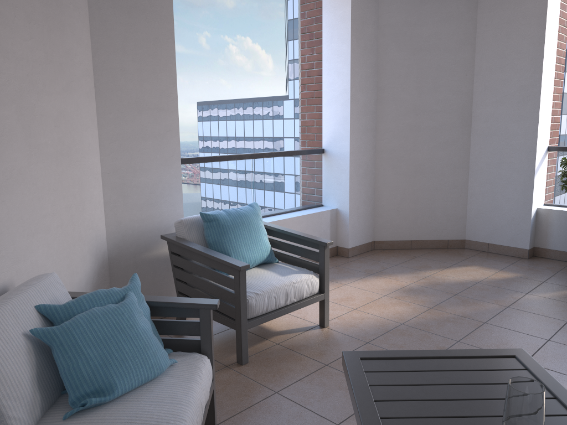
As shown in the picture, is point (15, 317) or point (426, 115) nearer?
point (15, 317)

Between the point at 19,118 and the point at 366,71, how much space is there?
11.6ft

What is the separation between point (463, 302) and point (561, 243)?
1.76 m

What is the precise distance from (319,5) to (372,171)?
174 cm

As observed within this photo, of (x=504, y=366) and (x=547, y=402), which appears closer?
(x=547, y=402)

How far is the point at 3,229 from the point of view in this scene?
199 cm

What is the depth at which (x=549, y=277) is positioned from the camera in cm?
430

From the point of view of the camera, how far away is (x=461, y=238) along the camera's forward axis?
5.31 m

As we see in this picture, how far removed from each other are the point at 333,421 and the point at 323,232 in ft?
9.11

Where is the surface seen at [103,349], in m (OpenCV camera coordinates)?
(-0.64, 0.48, 1.73)

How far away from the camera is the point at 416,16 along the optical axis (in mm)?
4911

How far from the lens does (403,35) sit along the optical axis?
4.94 metres

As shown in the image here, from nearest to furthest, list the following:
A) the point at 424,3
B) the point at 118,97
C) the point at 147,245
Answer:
the point at 118,97, the point at 147,245, the point at 424,3

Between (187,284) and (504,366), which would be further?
(187,284)

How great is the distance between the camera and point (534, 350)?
116 inches

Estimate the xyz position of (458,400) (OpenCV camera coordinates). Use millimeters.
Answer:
(561, 606, 1578)

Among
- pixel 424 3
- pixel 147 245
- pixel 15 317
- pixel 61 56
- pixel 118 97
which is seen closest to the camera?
pixel 15 317

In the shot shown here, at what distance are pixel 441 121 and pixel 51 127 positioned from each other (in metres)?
3.90

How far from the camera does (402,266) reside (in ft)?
15.4

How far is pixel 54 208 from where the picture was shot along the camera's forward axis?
7.98 feet

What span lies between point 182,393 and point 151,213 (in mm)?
1790

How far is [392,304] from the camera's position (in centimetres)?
371

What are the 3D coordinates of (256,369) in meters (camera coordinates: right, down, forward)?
(-0.15, 0.88, 2.75)
